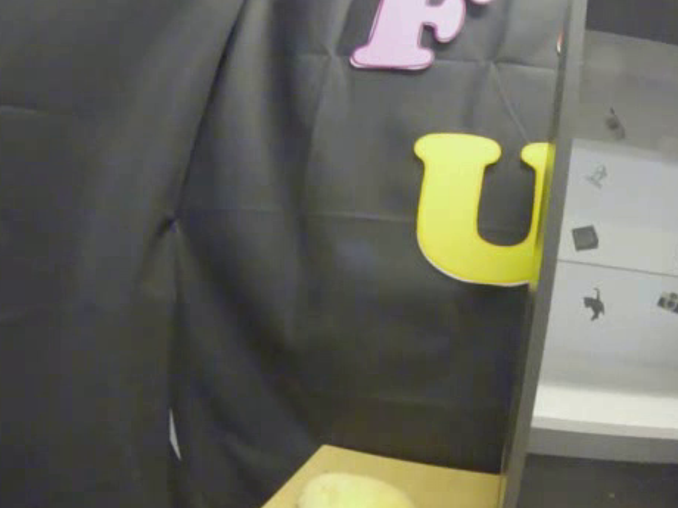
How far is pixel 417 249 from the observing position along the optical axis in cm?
85.9

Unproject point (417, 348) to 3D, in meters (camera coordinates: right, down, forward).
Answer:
(0.143, 0.199, 0.850)

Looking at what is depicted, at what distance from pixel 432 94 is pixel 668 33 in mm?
487

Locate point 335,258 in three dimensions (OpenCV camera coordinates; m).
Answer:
(-0.008, 0.009, 0.915)

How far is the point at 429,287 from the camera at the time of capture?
84.4cm

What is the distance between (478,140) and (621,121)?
0.935 ft

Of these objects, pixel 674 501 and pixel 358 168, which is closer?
pixel 674 501

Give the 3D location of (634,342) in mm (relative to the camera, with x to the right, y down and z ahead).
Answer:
(449, 153, 609)

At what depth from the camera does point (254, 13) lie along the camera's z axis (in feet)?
3.48

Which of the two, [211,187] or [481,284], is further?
[211,187]

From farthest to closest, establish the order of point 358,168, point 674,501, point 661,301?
1. point 358,168
2. point 661,301
3. point 674,501

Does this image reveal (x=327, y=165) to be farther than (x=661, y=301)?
Yes

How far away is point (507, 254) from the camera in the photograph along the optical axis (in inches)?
31.22

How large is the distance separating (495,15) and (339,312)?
2.718ft

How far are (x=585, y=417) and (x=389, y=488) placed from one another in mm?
334

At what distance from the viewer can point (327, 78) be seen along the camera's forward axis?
0.99 metres

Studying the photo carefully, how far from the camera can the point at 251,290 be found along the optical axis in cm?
97.4

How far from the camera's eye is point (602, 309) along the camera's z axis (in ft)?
2.07

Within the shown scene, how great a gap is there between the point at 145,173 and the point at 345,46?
53.4cm

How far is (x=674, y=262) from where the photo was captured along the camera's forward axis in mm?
588

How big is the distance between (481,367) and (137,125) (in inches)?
34.65

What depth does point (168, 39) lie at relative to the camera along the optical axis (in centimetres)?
92.7

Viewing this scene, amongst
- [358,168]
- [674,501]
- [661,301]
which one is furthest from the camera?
[358,168]
